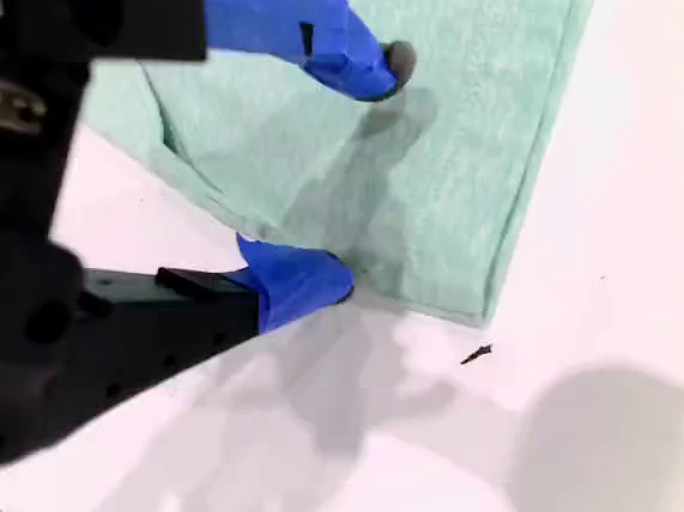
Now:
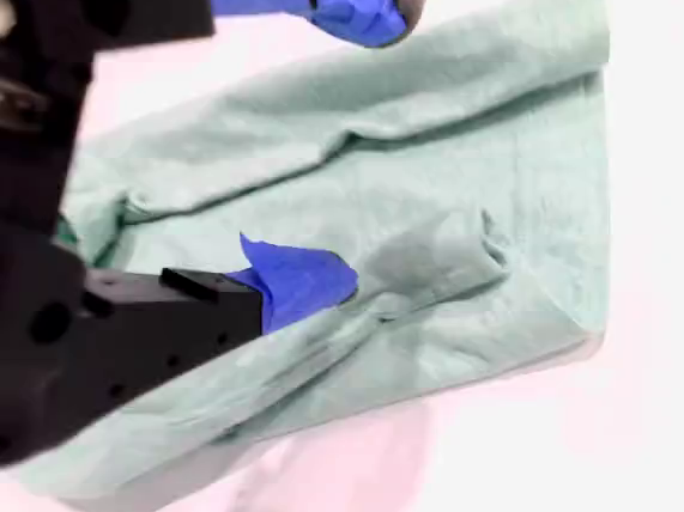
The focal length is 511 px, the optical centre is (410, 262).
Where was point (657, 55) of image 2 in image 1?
out of view
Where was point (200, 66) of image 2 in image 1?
out of view
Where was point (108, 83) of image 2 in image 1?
out of view
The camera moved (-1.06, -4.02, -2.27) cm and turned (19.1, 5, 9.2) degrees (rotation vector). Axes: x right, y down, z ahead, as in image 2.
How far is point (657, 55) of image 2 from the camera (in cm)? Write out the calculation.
Same point in image 1: out of view, so can't triangulate
Depth by eye: about 16.6 cm
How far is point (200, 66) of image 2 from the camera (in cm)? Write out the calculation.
Same point in image 1: out of view, so can't triangulate
Depth by eye: about 26.4 cm
